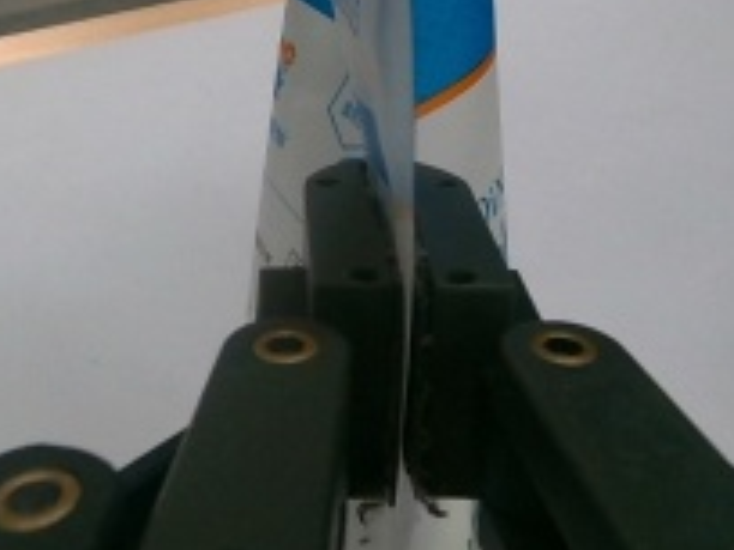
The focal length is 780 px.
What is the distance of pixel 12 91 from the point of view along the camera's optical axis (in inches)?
12.04

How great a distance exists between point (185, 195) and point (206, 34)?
0.112m

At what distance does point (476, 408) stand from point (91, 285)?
0.629 feet

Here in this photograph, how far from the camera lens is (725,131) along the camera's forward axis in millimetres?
374

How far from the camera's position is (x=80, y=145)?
0.291m

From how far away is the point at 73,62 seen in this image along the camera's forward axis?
0.326 metres

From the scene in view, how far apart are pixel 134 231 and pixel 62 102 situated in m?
0.080

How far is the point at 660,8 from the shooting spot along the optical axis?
1.482 ft

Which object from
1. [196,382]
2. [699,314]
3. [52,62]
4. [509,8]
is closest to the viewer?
[196,382]

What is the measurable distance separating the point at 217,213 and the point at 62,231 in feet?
0.175

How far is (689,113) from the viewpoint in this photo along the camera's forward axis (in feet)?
1.242

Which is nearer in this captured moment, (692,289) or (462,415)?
(462,415)

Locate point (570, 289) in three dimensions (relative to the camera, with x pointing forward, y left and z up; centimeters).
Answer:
(28.5, -7.2, -0.5)

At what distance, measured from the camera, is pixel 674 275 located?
0.982 feet

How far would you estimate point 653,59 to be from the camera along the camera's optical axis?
16.10 inches

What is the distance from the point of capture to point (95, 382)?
224 mm

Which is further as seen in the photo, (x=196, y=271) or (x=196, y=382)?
(x=196, y=271)

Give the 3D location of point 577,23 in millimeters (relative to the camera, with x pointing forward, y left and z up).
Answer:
(422, -113, 136)

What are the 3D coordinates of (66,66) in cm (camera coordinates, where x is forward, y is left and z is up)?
(32.3, 12.8, 8.9)

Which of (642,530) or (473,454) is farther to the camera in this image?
(473,454)

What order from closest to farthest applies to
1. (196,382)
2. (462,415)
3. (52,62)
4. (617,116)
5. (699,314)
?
(462,415) → (196,382) → (699,314) → (52,62) → (617,116)

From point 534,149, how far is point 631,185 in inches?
1.69
